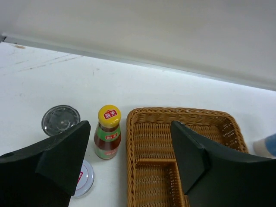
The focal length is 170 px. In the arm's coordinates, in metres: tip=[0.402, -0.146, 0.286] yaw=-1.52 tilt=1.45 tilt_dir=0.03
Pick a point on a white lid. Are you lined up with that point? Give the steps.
White lid: pixel (86, 177)
Where the gripper would land, going straight down: (107, 177)
Error right in the image: about -0.041 m
Error up in the image: about -0.016 m
Image right, in the arm's axes = (cos(yaw), sin(yaw)) = (cos(-1.52), sin(-1.52)) = (0.051, -0.999)
Image up, in the arm's axes = (-sin(yaw), cos(yaw)) = (0.999, 0.051)
Move = error right * image right + error up * image up = -0.041 * (0.051, -0.999) + (-0.016) * (0.999, 0.051) = (-0.018, 0.040) m
New position = tip + move = (0.402, -0.146) + (-0.018, 0.040) = (0.384, -0.106) m
Distance to move = sqrt((-0.018)^2 + 0.040^2) = 0.044 m
Lined up (within 0.02 m)? 0.044 >= 0.02, so no
